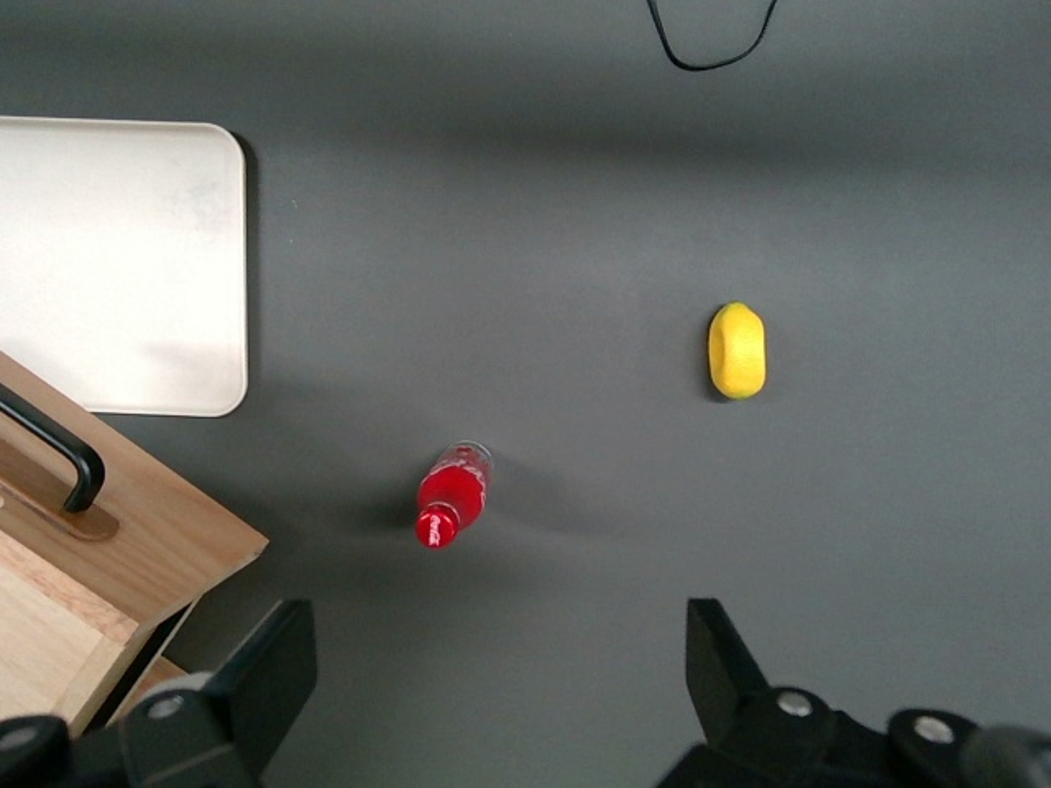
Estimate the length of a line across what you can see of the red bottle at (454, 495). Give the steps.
Real size: about 5.2 cm
Edges: (418, 489), (485, 501)
Size in the image = sqrt((485 - 418)^2 + (501 - 489)^2) = 68 px
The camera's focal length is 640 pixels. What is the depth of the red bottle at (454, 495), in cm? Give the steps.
Depth = focal length * real size / size in the image = 640 * 5.2 / 68 = 48.9 cm
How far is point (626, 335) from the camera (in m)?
0.60
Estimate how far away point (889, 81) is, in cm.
57.5
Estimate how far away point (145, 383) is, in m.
0.61
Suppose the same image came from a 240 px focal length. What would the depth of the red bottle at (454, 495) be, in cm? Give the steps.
Depth = focal length * real size / size in the image = 240 * 5.2 / 68 = 18.4 cm
